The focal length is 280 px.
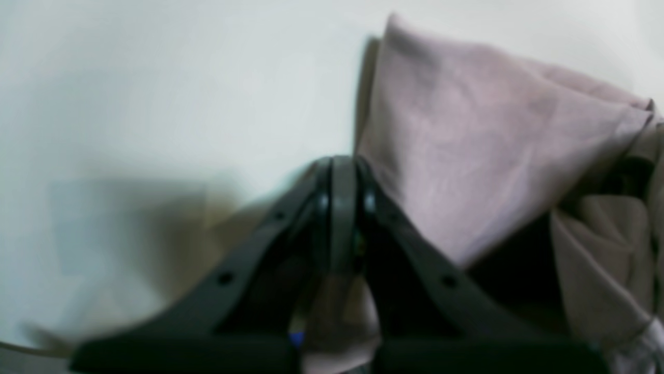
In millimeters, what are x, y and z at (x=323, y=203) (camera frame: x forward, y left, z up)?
(96, 5, -5)

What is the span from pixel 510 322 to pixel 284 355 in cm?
4.4

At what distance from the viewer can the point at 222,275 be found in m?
0.064

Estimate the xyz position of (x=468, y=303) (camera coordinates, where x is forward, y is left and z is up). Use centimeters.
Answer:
(5.9, -2.7, -2.4)

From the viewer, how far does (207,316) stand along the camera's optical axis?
2.12 inches

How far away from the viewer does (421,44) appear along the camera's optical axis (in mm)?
110

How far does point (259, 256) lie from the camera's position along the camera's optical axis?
2.74 inches

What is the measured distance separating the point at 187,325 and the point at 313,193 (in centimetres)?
5.5

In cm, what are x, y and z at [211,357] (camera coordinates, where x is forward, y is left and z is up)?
(3.9, 1.8, -2.4)

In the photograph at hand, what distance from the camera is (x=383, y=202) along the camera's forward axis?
3.69 inches

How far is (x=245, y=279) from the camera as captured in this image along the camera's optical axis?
6.3 centimetres

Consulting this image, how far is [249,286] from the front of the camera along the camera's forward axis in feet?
0.205

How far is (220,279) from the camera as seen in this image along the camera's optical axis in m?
0.064

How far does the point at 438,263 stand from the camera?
69mm
